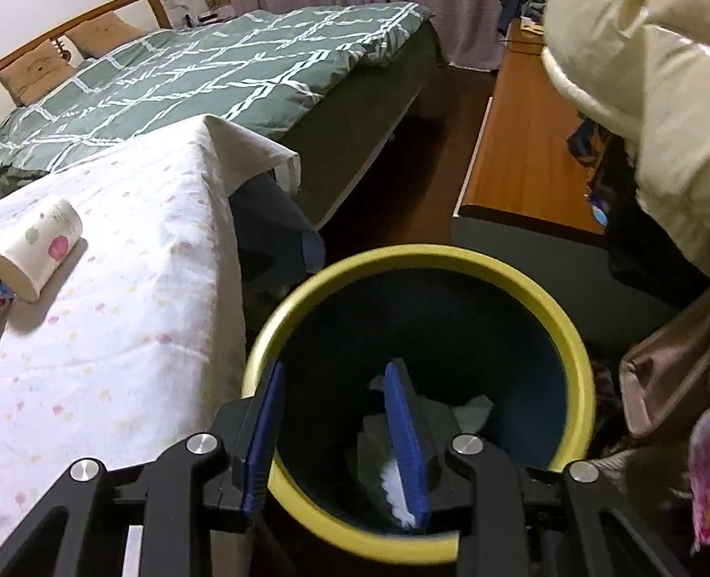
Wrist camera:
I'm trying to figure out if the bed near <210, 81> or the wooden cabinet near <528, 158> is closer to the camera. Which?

The wooden cabinet

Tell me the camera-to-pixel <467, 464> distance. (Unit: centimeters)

7.3 cm

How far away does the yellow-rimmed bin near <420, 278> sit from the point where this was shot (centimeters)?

32.5 cm

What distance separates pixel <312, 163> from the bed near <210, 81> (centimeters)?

52.7 cm

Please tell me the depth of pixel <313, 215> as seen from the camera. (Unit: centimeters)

107.1 cm

